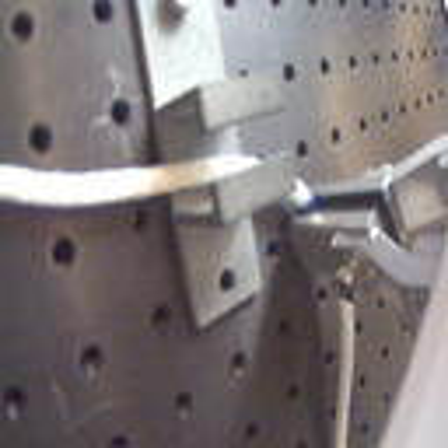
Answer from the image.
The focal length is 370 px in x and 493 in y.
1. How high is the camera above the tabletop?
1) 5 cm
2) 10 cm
2) 10 cm
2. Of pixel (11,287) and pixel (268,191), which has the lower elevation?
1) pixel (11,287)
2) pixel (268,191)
1) pixel (11,287)
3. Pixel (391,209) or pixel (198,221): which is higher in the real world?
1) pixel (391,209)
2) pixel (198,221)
1) pixel (391,209)
